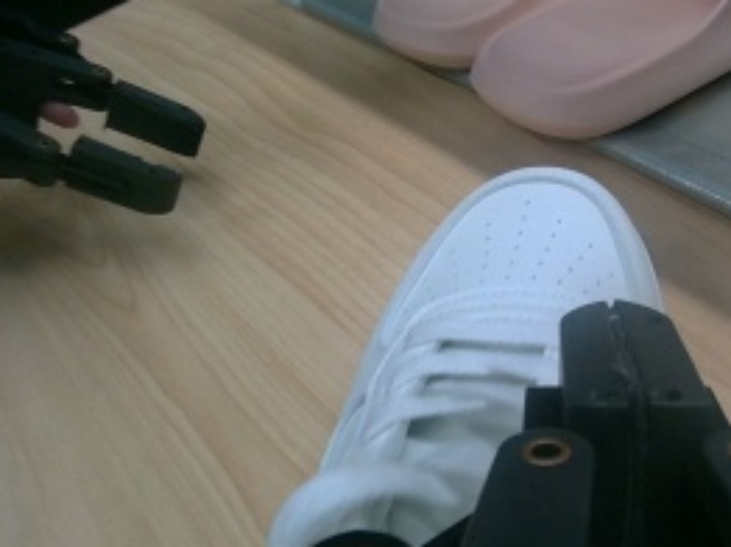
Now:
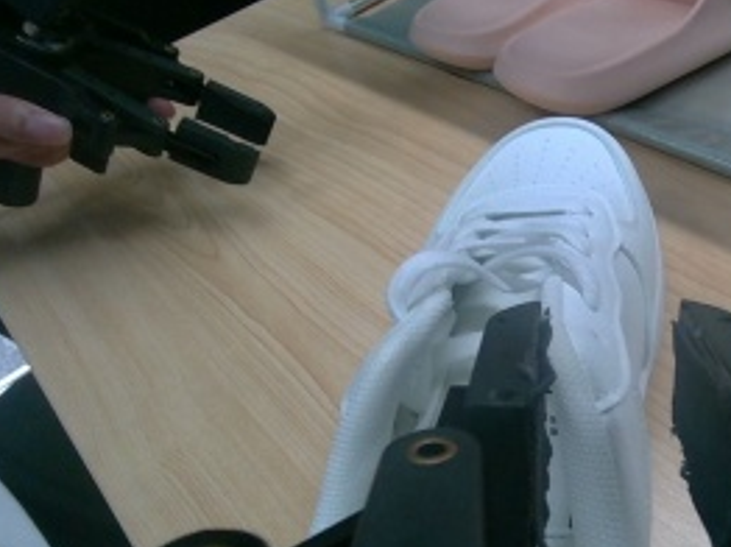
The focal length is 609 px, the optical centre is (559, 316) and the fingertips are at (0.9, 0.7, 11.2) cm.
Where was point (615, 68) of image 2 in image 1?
[617, 83]
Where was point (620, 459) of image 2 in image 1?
out of view
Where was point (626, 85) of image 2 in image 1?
[630, 103]
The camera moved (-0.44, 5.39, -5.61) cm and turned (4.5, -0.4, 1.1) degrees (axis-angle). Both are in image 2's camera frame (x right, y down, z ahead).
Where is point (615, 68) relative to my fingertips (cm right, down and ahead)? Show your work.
Same point in image 1: (617, 83)
Lens distortion: small
Without the rotation = (617, 83) rotated by (-4.5, 0.4, -1.1) degrees = (616, 135)
Shift in y = 135 - 68 = 67 px
Pixels from centre = 135 - 316 = -181 px
Depth = (focal length × move down - pixels from centre × move ahead) / shift = (609 × 5.39 - (-181) × (-5.61)) / 67 = (3282.51 - 1015.41) / 67 = 2267.1 / 67 = 33.8 cm
Right of the camera = (x - centre x) × depth / focal length = (615 - 559) × 33.8 / 609 = 3.1 cm
Down from the camera = (y - centre y) × depth / focal length = (68 - 316) × 33.8 / 609 = -13.8 cm
From the fingertips = (right, down, depth) - fingertips = (3.1, -13.8, 33.8) - (0.9, 0.7, 11.2) = (2.2, -14.5, 22.6) cm
Is that point where the fingertips would close? no
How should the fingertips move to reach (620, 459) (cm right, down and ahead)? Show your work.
Same point in image 1: out of view, so can't triangulate
Depth by eye ≈ 12.2 cm
Right of the camera = (x - centre x) × depth / focal length = (620 - 559) × 12.2 / 609 = 1.2 cm
Down from the camera = (y - centre y) × depth / focal length = (459 - 316) × 12.2 / 609 = 2.9 cm
From the fingertips = (right, down, depth) - fingertips = (1.2, 2.9, 12.2) - (0.9, 0.7, 11.2) = (0.3, 2.2, 1.0) cm
Is that point where the fingertips would close? no
